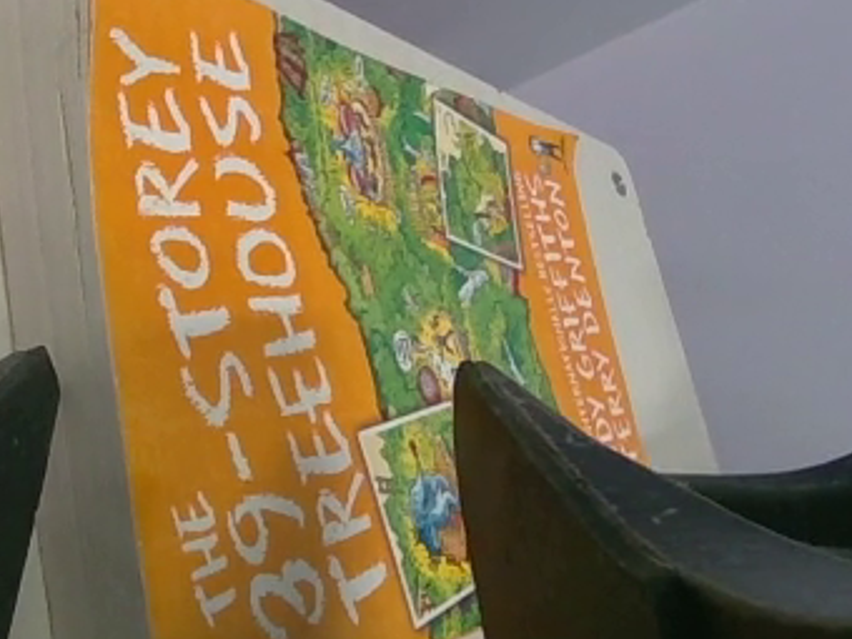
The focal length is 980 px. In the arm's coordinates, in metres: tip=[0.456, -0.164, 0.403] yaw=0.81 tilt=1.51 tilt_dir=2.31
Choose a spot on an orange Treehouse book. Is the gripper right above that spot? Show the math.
Orange Treehouse book: pixel (266, 229)
Where the gripper would land: (195, 400)
Offset right in the image ≈ 0.012 m
Offset up in the image ≈ 0.038 m
Image right, in the arm's axes = (cos(yaw), sin(yaw)) = (cos(0.81), sin(0.81)) = (0.689, 0.724)
Image up, in the arm's axes = (-sin(yaw), cos(yaw)) = (-0.724, 0.689)
Move = offset right × image right + offset up × image up = 0.012 × (0.689, 0.724) + 0.038 × (-0.724, 0.689) = (-0.019, 0.035) m
New position = tip + move = (0.456, -0.164) + (-0.019, 0.035) = (0.437, -0.129) m
Length of the move = √((-0.019)² + 0.035²) = 0.040 m
Lined up (within 0.02 m)? 0.040 ≥ 0.02, so no
